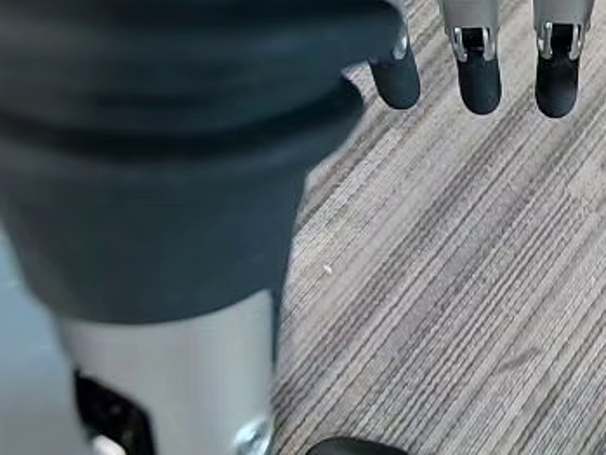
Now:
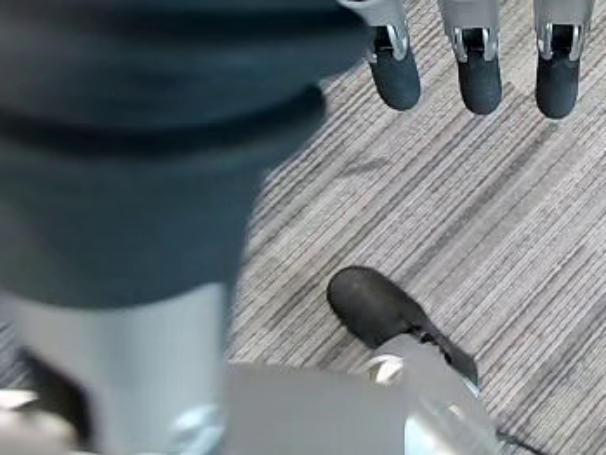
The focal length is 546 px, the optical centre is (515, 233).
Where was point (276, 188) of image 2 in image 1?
[438, 401]
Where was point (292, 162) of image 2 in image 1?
[450, 370]
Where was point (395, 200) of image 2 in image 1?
[559, 397]
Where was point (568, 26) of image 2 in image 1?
on the gripper
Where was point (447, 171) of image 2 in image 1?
out of view
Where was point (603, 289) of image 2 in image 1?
out of view
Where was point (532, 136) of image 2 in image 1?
out of view
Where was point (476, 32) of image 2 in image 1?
on the gripper
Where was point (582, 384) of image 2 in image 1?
out of view
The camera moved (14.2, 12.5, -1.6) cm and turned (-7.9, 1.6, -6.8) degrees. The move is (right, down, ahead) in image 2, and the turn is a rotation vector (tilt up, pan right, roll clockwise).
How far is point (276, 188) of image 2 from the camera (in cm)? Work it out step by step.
In image 1: (438, 401)
Lens distortion: small
With the camera's turn undone = (438, 401) rotated by (7.9, -1.6, 6.8) degrees = (411, 311)
Shift in x = 411 - 276 = 135 px
Pixels from centre = 411 - 515 = -104 px
Depth = (focal length * move right - pixels from centre * move ahead) / shift = (546 * 14.2 - (-104) * (-1.6)) / 135 = (7753.2 - 166.4) / 135 = 7586.8 / 135 = 56.2 cm
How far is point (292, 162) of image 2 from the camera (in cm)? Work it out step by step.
In image 1: (450, 370)
Lens distortion: small
With the camera's turn undone = (450, 370) rotated by (7.9, -1.6, 6.8) degrees = (425, 283)
Shift in x = 425 - 292 = 133 px
Pixels from centre = 425 - 515 = -90 px
Depth = (focal length * move right - pixels from centre * move ahead) / shift = (546 * 14.2 - (-90) * (-1.6)) / 133 = (7753.2 - 144) / 133 = 7609.2 / 133 = 57.2 cm
